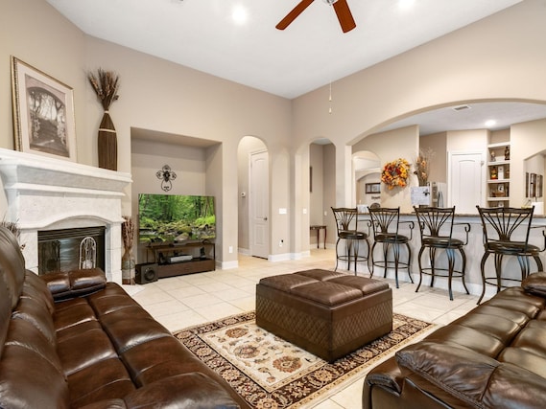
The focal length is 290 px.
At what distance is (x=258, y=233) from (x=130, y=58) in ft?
13.6

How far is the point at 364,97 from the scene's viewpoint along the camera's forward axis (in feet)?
16.6

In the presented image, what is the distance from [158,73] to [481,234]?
5198 millimetres

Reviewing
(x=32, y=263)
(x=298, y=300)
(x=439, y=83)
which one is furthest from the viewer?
(x=439, y=83)

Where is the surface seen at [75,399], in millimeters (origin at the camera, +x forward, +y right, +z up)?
(1012, -704, -696)

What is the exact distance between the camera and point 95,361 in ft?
4.13

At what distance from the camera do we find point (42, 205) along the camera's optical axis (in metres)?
2.86

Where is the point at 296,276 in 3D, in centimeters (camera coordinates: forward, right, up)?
(275, 22, -67)

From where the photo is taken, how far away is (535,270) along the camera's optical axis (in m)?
3.45

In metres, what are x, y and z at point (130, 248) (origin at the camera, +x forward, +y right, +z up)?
(4.25, -2.11, -0.65)

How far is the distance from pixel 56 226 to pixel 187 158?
2.91 meters

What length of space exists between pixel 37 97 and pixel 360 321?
4.01 m

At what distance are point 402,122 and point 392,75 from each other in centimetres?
225

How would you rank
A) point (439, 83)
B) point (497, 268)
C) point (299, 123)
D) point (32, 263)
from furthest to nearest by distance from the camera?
1. point (299, 123)
2. point (439, 83)
3. point (497, 268)
4. point (32, 263)

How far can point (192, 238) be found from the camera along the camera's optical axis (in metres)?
5.08

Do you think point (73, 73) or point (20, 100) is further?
point (73, 73)

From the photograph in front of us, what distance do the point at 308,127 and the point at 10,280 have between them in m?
5.60

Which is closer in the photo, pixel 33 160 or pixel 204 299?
pixel 33 160

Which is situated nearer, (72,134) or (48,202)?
(48,202)

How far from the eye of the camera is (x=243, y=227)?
283 inches

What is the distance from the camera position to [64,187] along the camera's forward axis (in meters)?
3.10

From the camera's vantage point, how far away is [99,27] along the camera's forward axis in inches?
150

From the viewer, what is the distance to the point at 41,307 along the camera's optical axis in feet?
4.79
